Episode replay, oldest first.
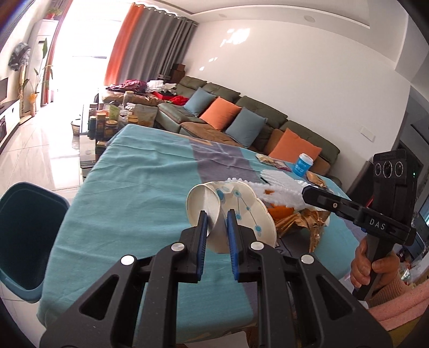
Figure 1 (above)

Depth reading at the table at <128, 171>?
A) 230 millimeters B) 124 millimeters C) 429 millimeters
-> A)
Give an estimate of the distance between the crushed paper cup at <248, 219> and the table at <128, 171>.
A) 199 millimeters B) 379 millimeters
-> A)
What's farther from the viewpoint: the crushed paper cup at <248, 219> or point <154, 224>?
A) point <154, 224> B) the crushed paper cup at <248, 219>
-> A)
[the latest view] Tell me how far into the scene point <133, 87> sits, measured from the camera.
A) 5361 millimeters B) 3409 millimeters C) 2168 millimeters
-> C)
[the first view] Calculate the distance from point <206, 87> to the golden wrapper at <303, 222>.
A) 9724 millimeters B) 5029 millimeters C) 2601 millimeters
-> C)
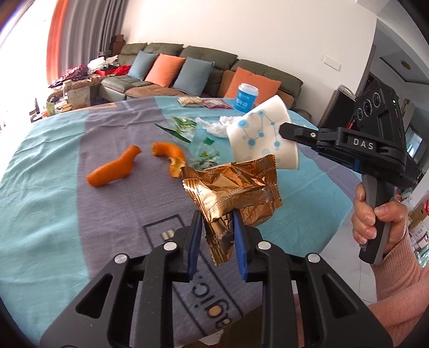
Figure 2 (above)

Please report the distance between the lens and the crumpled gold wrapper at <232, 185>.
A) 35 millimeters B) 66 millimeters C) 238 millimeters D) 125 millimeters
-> D)
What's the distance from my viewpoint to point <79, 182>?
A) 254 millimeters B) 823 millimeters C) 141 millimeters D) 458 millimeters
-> C)
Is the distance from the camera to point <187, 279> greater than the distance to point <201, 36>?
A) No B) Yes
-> A)
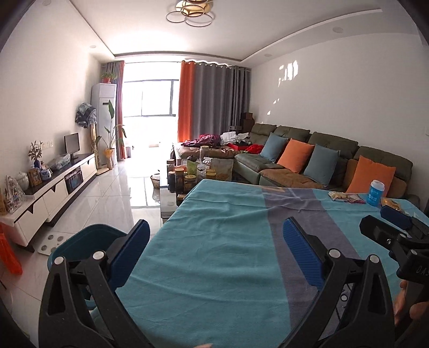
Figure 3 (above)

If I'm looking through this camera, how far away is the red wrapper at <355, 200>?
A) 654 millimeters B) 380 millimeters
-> B)
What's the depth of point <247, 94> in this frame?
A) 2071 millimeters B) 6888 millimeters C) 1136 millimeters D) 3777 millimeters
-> D)
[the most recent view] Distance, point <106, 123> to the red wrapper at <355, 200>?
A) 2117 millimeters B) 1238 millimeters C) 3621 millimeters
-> C)
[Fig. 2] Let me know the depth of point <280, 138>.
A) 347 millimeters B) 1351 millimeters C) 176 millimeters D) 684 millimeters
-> C)
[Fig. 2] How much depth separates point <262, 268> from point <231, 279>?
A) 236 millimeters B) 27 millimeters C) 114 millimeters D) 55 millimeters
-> D)
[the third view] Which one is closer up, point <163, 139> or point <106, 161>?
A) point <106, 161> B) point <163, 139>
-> A)
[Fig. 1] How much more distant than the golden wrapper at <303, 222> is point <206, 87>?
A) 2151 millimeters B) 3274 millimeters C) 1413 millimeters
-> A)
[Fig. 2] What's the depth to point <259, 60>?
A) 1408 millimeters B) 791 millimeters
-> A)
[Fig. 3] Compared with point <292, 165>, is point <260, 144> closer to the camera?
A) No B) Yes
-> A)
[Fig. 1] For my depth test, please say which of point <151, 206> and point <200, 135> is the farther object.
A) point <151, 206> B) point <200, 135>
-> B)
